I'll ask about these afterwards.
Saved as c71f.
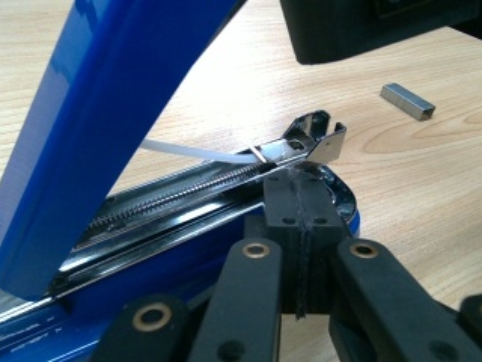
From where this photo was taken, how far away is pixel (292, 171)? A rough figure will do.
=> In camera coordinates, pixel (292, 171) has a depth of 99 mm.
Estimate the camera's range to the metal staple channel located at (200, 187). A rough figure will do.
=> The metal staple channel located at (200, 187) sits 95 mm from the camera.
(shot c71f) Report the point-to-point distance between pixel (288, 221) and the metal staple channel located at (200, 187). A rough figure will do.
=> The estimated distance from the metal staple channel located at (200, 187) to pixel (288, 221) is 30 mm.
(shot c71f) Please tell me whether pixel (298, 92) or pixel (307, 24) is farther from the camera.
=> Between pixel (298, 92) and pixel (307, 24), the more distant from the lens is pixel (298, 92).
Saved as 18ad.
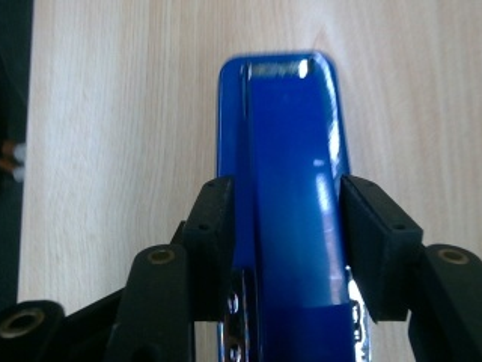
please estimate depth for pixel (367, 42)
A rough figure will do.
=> Looking through the camera, pixel (367, 42) is about 142 mm away.
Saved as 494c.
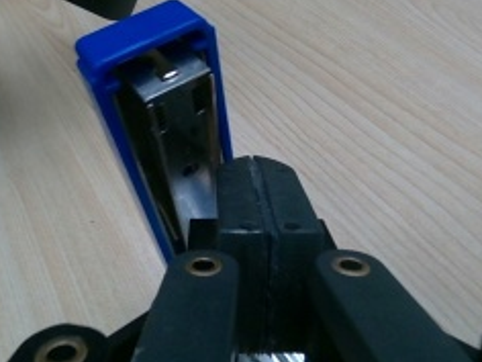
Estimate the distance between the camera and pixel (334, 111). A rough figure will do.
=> From the viewpoint of this photo, pixel (334, 111) is 259 mm away.
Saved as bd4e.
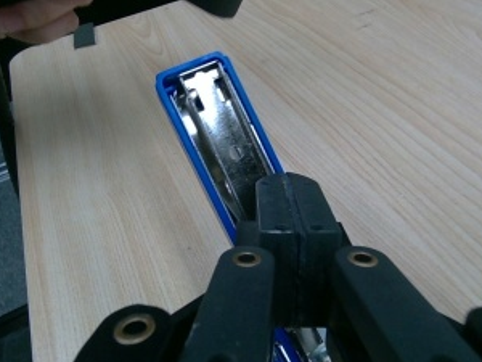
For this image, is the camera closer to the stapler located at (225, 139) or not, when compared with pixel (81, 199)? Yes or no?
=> yes
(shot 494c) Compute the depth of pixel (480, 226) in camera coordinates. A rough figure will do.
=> The estimated depth of pixel (480, 226) from the camera is 205 mm.
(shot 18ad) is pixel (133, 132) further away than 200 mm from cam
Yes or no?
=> no
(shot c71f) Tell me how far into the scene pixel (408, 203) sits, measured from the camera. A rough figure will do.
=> The camera sees pixel (408, 203) at a depth of 147 mm.
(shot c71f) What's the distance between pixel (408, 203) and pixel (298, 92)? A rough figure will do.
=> The real-world distance between pixel (408, 203) and pixel (298, 92) is approximately 110 mm.
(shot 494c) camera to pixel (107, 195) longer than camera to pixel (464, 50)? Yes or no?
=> no
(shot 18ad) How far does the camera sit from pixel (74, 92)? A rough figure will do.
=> The camera is separated from pixel (74, 92) by 148 mm.
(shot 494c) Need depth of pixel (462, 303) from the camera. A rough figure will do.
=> Measured from the camera, pixel (462, 303) is 183 mm away.
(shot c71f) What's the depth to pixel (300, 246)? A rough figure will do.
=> Pixel (300, 246) is at a depth of 73 mm.
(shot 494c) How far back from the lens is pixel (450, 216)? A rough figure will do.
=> Pixel (450, 216) lies at roughly 209 mm from the camera.
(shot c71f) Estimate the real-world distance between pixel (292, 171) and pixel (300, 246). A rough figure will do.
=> Pixel (300, 246) lies at a distance from pixel (292, 171) of about 31 mm.
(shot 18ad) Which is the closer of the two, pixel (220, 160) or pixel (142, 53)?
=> Of pixel (220, 160) and pixel (142, 53), the lower depth value goes to pixel (220, 160).
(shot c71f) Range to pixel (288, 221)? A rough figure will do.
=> The camera sees pixel (288, 221) at a depth of 76 mm.
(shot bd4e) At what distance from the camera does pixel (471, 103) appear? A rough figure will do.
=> From the look of it, pixel (471, 103) is 224 mm from the camera.
